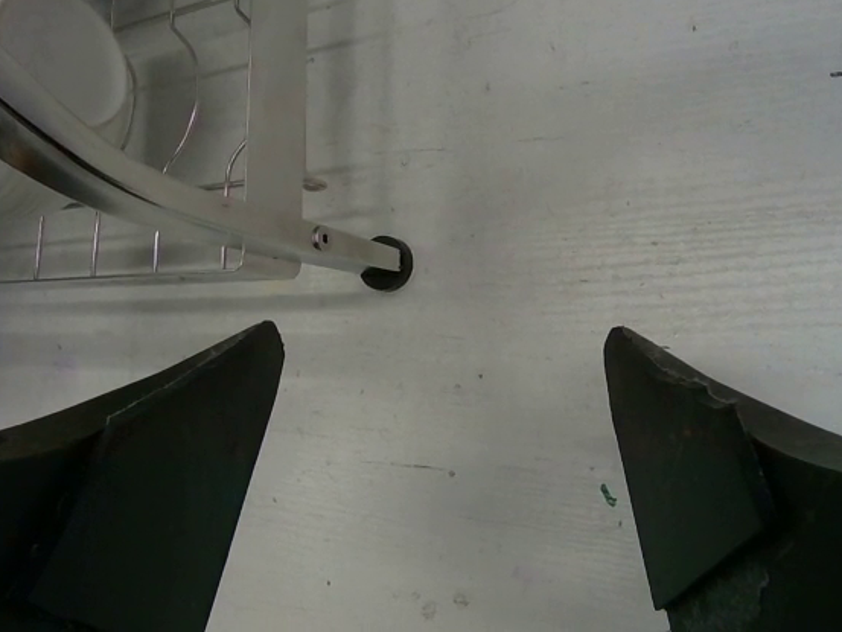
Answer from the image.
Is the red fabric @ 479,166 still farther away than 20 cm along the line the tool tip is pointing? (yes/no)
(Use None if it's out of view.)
None

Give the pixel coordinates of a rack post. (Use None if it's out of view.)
276,84

